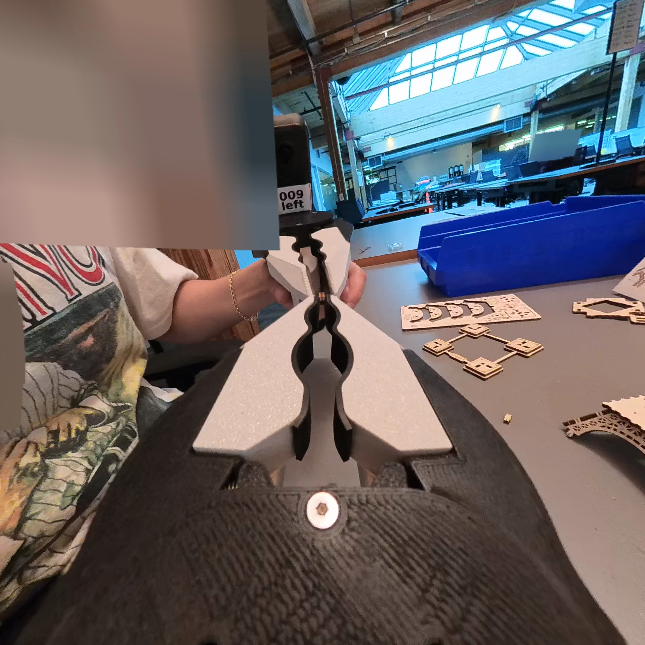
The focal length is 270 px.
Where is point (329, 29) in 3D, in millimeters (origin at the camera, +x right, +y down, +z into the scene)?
(104, -4234, 3905)

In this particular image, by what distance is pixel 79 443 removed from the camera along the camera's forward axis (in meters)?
0.240

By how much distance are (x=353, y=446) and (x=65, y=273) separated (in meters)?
0.309

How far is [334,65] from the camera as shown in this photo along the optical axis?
4.295 meters

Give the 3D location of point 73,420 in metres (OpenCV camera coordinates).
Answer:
(-0.231, 0.091, 0.250)

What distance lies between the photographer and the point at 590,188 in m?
2.917

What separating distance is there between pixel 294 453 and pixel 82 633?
47mm

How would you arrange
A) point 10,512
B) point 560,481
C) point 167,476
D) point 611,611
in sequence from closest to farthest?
point 167,476 → point 611,611 → point 560,481 → point 10,512

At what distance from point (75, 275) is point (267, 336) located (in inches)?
10.62

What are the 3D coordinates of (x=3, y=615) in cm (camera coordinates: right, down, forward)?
(-19.6, 18.0, 16.7)

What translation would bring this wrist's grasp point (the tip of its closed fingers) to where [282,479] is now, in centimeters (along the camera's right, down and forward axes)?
(-3.0, 12.9, 4.5)

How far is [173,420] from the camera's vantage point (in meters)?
0.070

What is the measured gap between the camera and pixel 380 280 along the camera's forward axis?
0.641 metres

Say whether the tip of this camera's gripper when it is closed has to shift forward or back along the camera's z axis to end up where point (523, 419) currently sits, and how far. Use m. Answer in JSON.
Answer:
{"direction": "forward", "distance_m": 0.054}

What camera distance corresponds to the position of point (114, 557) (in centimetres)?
4.7

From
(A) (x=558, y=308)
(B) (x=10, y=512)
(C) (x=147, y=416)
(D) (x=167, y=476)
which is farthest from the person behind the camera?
(A) (x=558, y=308)

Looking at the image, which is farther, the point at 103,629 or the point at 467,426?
the point at 467,426

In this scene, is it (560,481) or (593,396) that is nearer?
(560,481)

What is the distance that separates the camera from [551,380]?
23.7 cm

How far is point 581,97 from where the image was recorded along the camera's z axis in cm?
485.8

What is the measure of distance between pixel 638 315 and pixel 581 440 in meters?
0.216

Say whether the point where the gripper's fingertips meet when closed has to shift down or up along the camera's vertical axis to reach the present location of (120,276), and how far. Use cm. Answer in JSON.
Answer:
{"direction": "up", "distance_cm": 4.6}

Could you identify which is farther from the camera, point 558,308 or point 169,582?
point 558,308

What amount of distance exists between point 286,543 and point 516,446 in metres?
0.206

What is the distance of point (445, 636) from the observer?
0.037 meters

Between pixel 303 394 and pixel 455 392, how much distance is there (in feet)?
0.145

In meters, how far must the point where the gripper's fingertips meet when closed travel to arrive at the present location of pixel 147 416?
0.290
